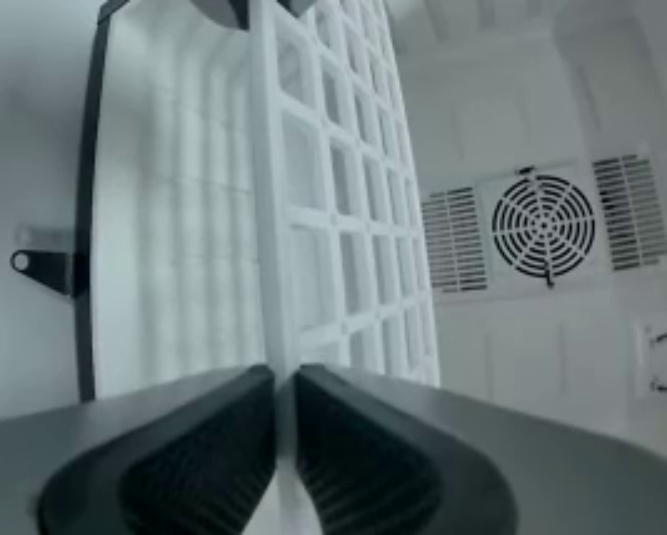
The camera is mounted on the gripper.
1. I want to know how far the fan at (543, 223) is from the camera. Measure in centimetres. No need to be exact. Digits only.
29
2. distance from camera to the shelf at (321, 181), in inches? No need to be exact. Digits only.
5
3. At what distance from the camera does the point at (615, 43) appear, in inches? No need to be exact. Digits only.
10
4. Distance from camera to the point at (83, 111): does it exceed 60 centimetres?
No
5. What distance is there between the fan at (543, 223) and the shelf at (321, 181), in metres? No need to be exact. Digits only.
0.24
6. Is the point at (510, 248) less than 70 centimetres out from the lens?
Yes
